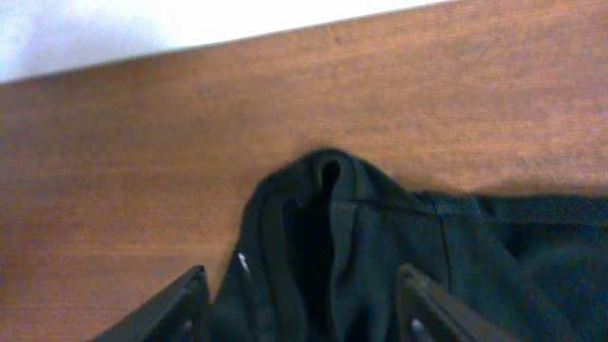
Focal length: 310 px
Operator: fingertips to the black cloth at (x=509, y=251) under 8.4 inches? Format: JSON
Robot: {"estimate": true}
